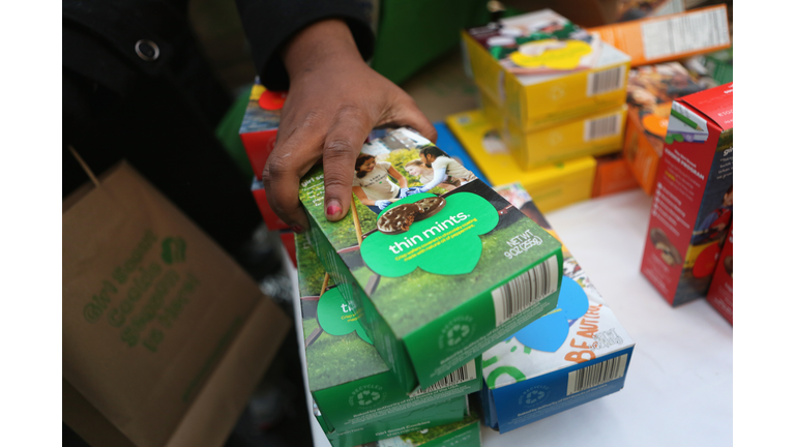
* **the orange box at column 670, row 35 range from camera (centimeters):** 56.1
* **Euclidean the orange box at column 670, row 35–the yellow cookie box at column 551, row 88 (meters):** 0.204
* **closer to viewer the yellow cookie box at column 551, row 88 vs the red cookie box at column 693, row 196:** red cookie box
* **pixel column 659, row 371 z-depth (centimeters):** 39.2
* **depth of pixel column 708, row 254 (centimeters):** 39.7
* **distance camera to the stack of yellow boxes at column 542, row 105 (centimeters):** 47.5
